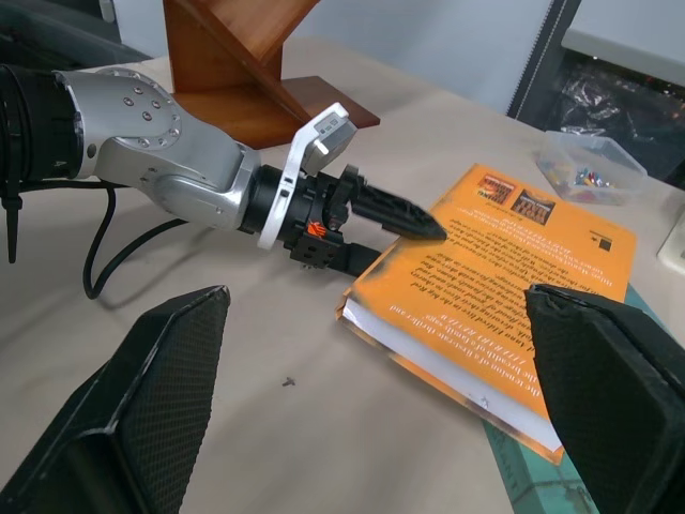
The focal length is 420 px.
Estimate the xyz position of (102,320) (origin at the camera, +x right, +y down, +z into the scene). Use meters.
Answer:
(-0.163, 0.045, 0.290)

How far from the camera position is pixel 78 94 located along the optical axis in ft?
0.74

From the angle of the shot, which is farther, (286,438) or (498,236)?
(498,236)

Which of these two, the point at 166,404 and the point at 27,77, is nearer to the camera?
the point at 166,404

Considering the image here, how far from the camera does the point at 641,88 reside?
0.81m

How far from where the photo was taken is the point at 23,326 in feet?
0.92

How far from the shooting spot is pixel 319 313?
1.066 feet

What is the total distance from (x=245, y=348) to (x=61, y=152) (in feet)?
0.53

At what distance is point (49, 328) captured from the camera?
28.1 centimetres

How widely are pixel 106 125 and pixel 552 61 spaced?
0.84 m

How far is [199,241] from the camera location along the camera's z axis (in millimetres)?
362

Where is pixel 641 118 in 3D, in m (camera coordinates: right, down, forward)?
(0.608, -0.274, 0.833)

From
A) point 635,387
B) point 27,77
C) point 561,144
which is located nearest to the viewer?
point 635,387

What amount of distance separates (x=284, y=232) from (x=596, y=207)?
417 millimetres

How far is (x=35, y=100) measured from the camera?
8.31 inches

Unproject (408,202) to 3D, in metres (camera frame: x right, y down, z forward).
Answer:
(0.051, -0.038, 0.304)

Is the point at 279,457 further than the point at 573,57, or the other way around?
the point at 573,57

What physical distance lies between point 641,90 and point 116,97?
95.5 centimetres

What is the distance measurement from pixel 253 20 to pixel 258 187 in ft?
0.93

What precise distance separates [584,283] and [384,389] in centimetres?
16.8

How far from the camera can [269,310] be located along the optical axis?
1.046ft

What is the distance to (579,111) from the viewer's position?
0.88 metres

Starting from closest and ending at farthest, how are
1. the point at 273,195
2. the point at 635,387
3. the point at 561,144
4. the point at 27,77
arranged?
the point at 635,387 < the point at 27,77 < the point at 273,195 < the point at 561,144
